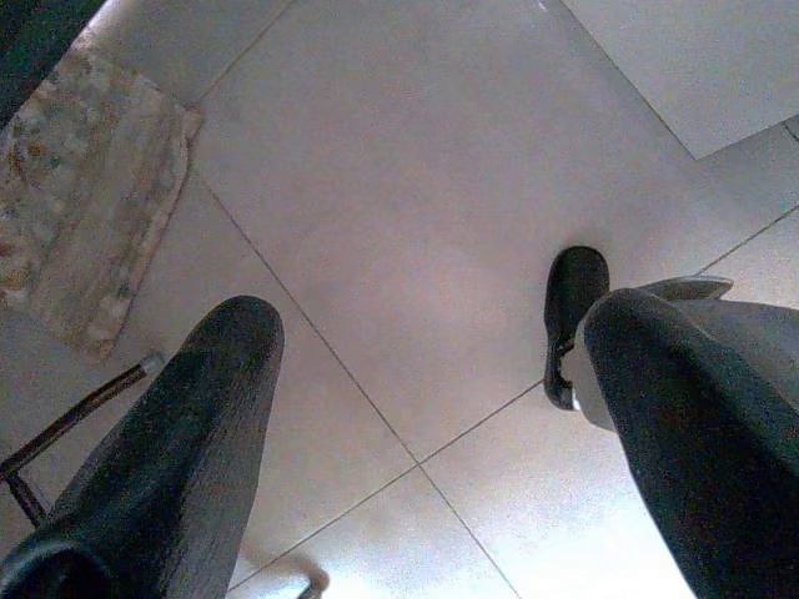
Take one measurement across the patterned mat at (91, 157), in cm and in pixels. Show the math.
True span ≈ 34.3 cm
Edges: (28, 311), (128, 70)
Span in pixels = √((128 − 28)² + (311 − 70)²) = 261 px
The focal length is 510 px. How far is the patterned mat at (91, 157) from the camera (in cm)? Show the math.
Distance = focal length × true span / span in pixels = 510 × 34.3 / 261 = 67.0 cm
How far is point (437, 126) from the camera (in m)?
0.590
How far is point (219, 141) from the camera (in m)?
0.643
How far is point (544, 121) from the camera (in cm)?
57.0
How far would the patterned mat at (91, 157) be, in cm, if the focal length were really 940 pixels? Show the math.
Distance = focal length × true span / span in pixels = 940 × 34.3 / 261 = 123.5 cm
